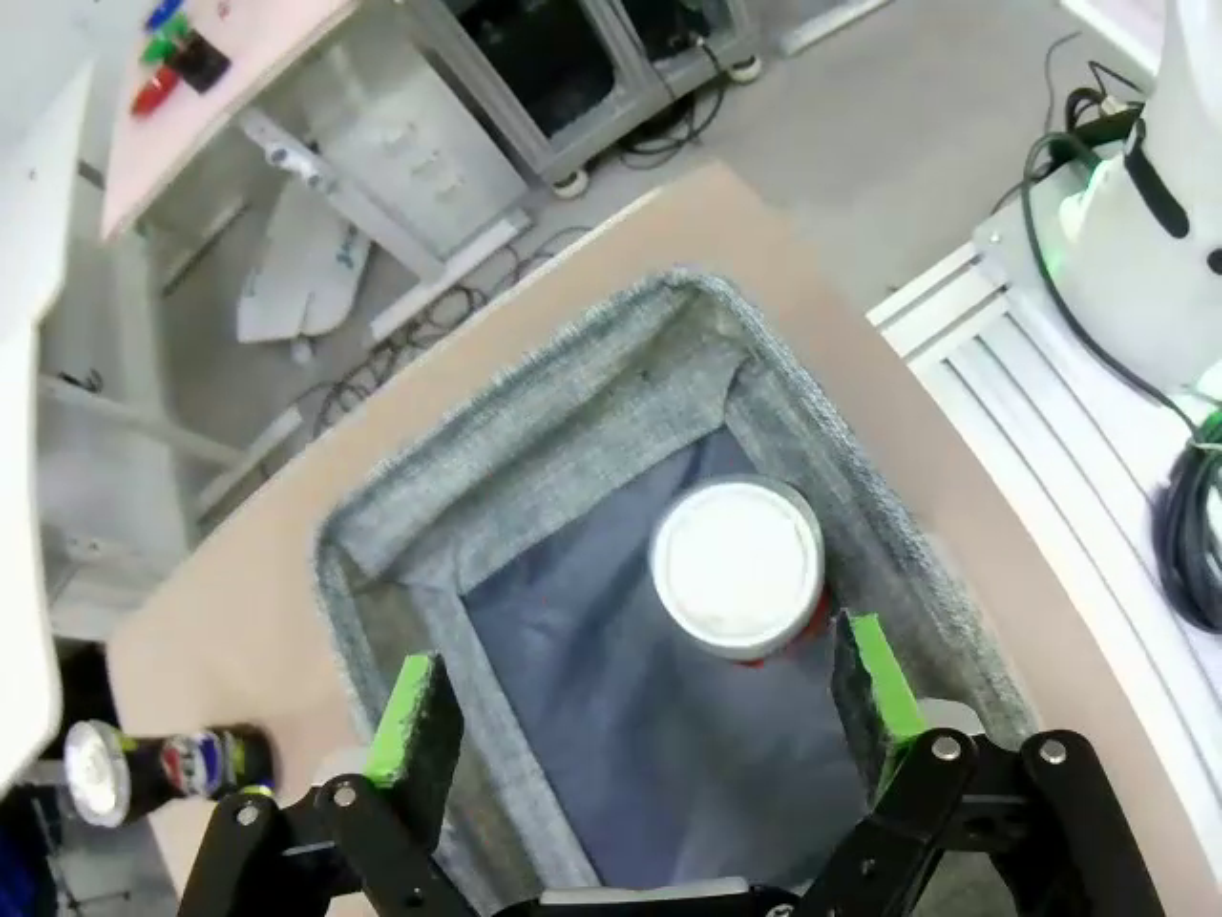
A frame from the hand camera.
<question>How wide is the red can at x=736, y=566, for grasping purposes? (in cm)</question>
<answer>Approximately 4.8 cm.</answer>
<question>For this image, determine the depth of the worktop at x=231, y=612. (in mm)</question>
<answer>409 mm.</answer>
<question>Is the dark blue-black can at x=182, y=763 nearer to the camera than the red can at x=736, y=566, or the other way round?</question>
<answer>The closer one is the red can.</answer>
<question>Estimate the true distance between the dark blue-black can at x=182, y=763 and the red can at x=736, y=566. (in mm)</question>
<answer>About 323 mm, straight-line.</answer>
